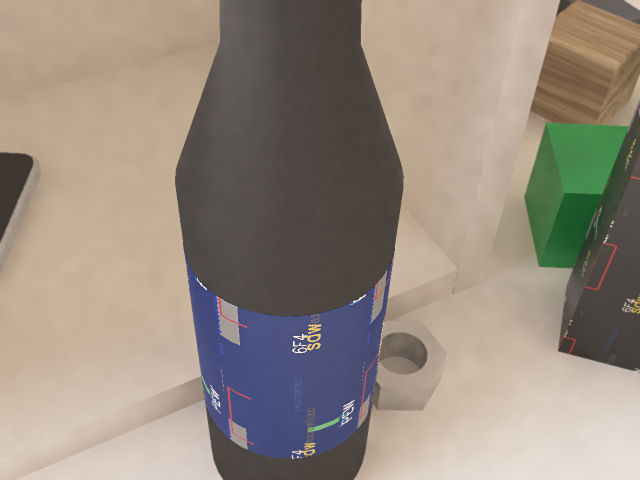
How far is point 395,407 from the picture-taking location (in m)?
0.319

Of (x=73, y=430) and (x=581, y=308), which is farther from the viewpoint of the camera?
(x=581, y=308)

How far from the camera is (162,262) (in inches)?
13.75

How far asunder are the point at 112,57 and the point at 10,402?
214mm

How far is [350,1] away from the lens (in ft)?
0.542

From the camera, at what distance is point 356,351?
0.758ft

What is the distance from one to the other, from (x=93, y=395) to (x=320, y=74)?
0.182 m

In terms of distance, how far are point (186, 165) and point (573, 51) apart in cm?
28.7

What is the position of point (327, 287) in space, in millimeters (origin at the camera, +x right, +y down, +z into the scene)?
(2, 12, 201)

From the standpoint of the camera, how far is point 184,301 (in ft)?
1.098

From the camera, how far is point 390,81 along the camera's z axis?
13.76 inches

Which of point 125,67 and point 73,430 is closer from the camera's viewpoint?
point 73,430

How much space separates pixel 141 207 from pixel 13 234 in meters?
0.057

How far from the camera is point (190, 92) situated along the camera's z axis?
0.434 m

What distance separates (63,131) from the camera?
0.408 m

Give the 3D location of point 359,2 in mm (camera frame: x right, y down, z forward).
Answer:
(8, -50, 170)

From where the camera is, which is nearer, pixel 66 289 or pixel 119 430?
pixel 119 430
